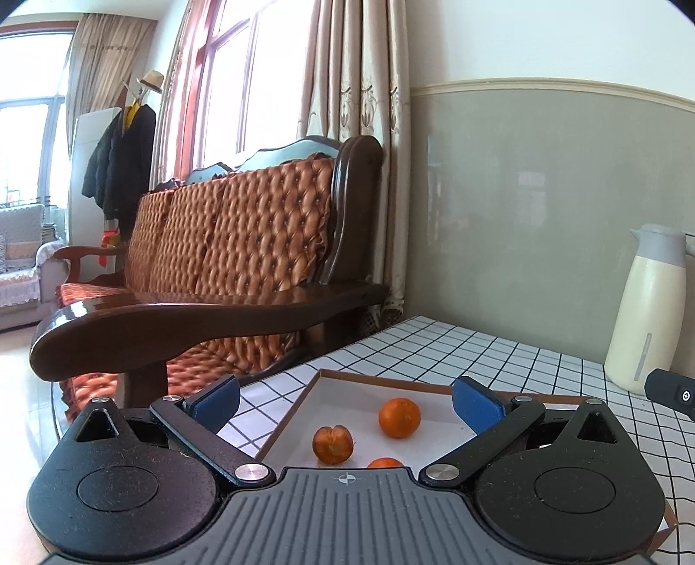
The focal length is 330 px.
Q1. Determine whether the spot at (259, 234) is positioned farther from the camera than the spot at (126, 145).
A1. no

Q2. How far away from the viewer does the spot at (571, 377) sit? Round it.
A2. 0.43 m

Q3. Could you estimate how far the spot at (303, 127) is from the camera? Round it.
A3. 0.81 m

Q4. What's the camera depth reading for the spot at (371, 257)? Round it.
A4. 0.75 m

